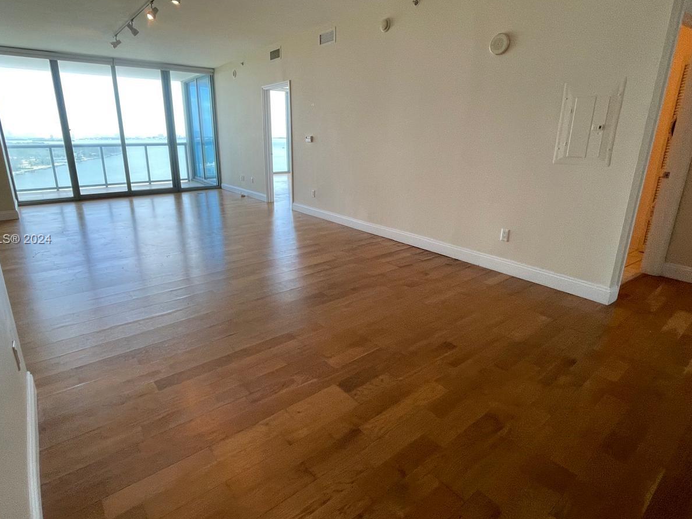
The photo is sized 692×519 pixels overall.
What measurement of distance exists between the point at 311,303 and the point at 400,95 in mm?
2578

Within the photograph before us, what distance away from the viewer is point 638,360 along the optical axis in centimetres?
223

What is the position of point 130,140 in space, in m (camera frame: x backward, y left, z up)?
(-6.99, 4.48, 2.48)

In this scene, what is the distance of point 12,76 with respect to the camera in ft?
18.4

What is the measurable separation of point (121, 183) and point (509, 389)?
8.12 m

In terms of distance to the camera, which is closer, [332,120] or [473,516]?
[473,516]

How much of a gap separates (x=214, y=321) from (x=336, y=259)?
1.58 metres

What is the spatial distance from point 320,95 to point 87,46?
4.14 m

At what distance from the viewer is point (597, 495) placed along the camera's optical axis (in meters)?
1.42

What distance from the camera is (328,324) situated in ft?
8.22

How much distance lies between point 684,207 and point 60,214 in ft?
26.4

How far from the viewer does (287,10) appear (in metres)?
3.98

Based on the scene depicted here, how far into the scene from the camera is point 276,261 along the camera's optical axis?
368 centimetres

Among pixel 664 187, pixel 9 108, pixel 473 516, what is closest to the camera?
pixel 473 516

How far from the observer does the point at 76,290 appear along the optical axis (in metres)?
2.90

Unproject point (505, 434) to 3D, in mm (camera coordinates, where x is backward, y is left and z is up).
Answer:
(-1659, -699, -770)

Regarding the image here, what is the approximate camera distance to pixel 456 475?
57.6 inches

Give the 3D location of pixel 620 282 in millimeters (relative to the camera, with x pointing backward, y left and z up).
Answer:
(-3107, -2291, -175)

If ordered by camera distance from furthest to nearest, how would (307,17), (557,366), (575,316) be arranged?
(307,17) > (575,316) > (557,366)

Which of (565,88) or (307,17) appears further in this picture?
(307,17)

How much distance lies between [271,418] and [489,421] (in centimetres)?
101

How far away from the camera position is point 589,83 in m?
2.64

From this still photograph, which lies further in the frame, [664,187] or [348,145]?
[348,145]
